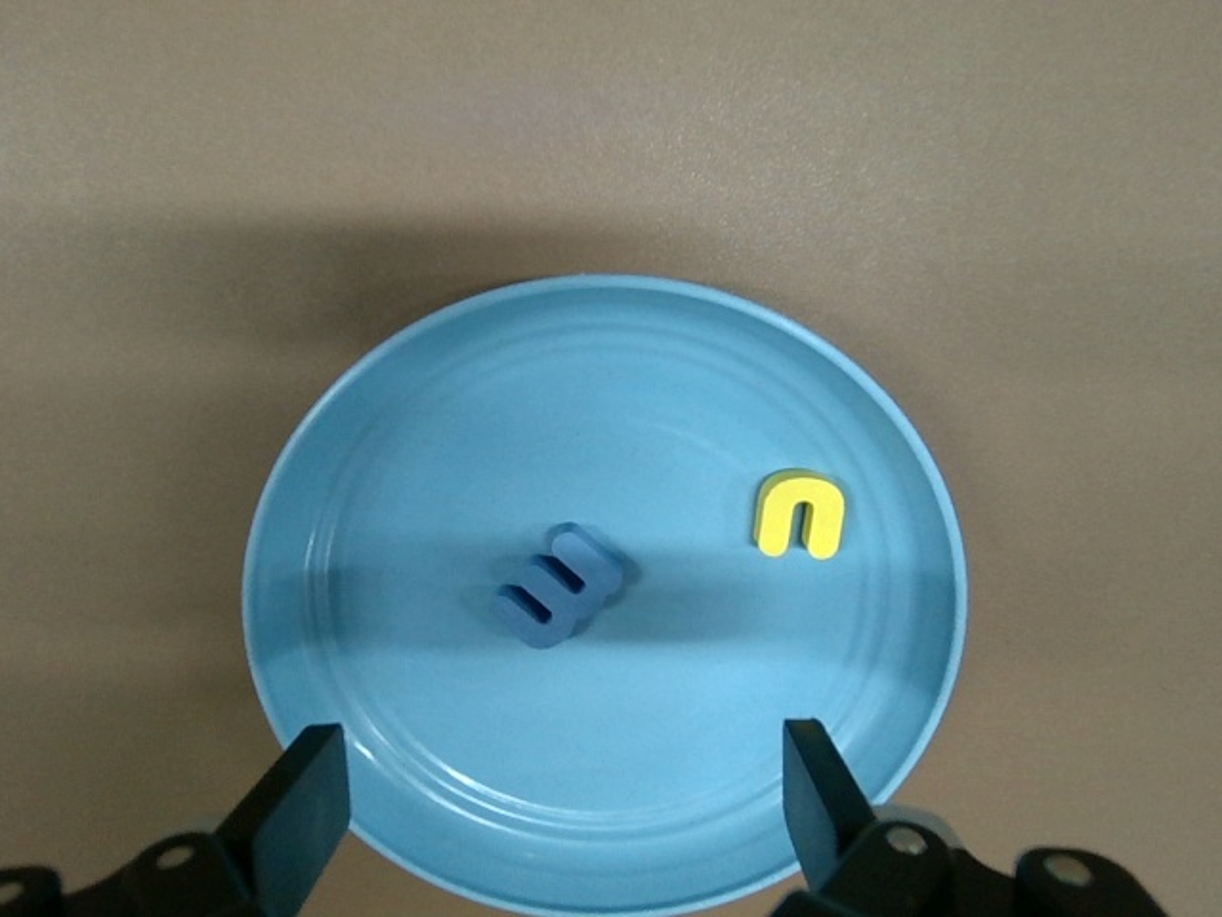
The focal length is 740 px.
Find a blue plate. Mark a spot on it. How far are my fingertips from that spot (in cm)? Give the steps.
Where the fingertips would meet: pixel (566, 730), depth ≈ 16.4 cm
Blue plate: pixel (592, 774), depth ≈ 23.7 cm
Forward = object depth - fingertip depth = 23.7 - 16.4 = 7.3 cm
Right of the fingertips ≈ 0.4 cm
Down from the fingertips ≈ 4.1 cm
Total distance = √(forward² + right² + down²) = √(7.3² + 0.4² + 4.1²) = 8.4 cm
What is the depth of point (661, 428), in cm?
20.6
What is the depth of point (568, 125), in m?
0.186
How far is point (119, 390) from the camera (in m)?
0.204
